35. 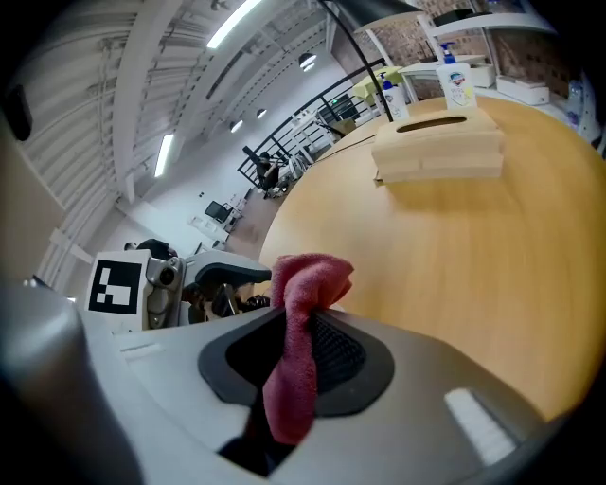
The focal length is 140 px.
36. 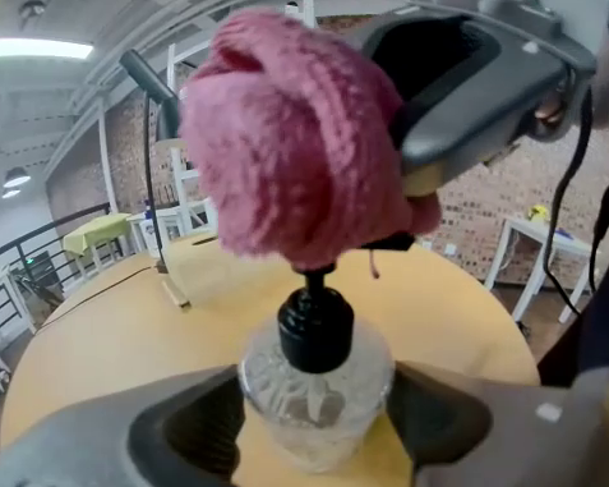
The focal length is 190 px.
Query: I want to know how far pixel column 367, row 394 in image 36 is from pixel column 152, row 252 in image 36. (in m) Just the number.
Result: 0.61
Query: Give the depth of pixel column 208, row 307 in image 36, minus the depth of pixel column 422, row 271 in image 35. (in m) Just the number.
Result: 0.12
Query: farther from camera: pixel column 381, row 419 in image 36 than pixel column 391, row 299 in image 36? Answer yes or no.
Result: no
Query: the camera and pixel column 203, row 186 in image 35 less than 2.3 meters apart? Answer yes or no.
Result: no
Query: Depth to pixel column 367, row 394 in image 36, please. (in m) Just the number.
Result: 0.07
